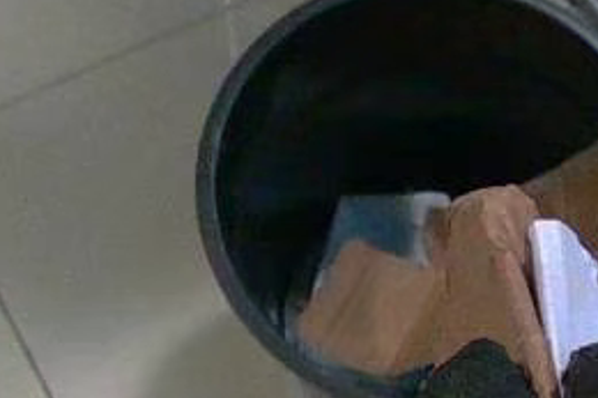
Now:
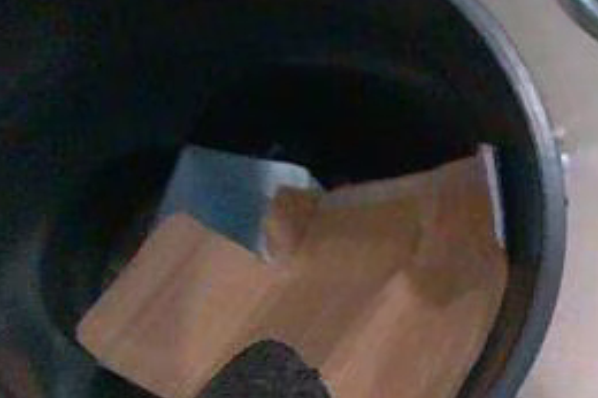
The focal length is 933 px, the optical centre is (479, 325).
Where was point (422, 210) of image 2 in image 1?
[551, 197]
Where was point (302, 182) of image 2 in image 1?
[445, 203]
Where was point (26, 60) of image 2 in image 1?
[267, 114]
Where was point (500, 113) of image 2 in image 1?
out of view
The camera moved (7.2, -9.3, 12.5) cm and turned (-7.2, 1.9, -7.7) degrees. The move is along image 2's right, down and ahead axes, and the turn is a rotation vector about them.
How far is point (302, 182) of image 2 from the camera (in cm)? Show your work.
Same point in image 1: (445, 203)
Lens distortion: small
With the camera's turn undone = (445, 203) rotated by (7.2, -1.9, 7.7) degrees = (438, 75)
Shift in x = 438 - 302 = 136 px
Pixels from centre = 438 - 479 = -41 px
Depth = (focal length * move right - pixels from centre * move ahead) / shift = (933 * 7.2 - (-41) * 12.5) / 136 = (6717.6 - (-512.5)) / 136 = 7230.1 / 136 = 53.2 cm
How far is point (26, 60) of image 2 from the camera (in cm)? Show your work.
Same point in image 1: (267, 114)
Lens distortion: small
With the camera's turn undone = (267, 114) rotated by (7.2, -1.9, 7.7) degrees = (265, -46)
Shift in x = 265 - 26 = 239 px
Pixels from centre = 265 - 479 = -214 px
Depth = (focal length * move right - pixels from centre * move ahead) / shift = (933 * 7.2 - (-214) * 12.5) / 239 = (6717.6 - (-2675)) / 239 = 9392.6 / 239 = 39.3 cm
